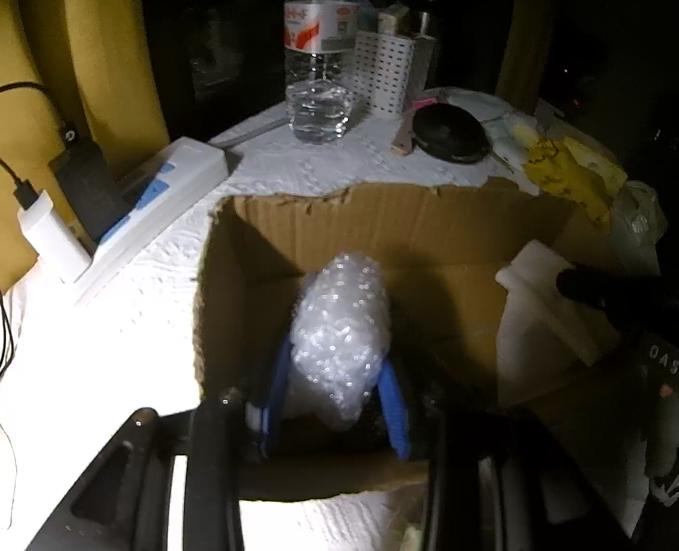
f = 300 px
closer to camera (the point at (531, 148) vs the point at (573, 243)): The point at (573, 243).
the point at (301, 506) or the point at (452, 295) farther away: The point at (452, 295).
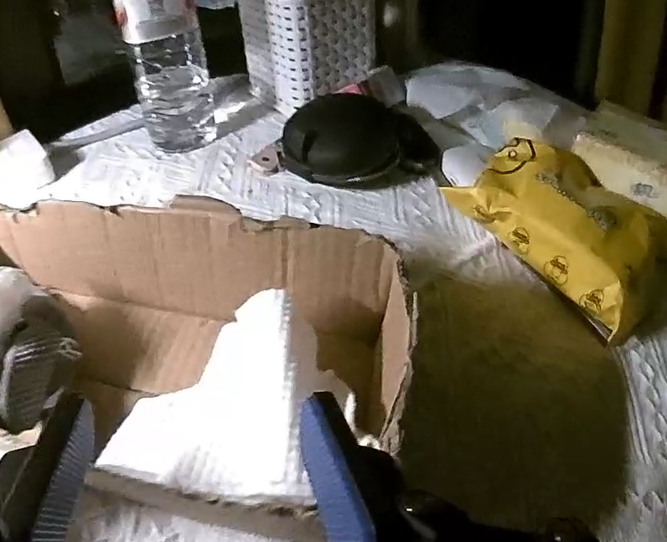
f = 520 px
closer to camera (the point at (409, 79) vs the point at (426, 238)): The point at (426, 238).
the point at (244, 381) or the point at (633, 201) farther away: The point at (633, 201).
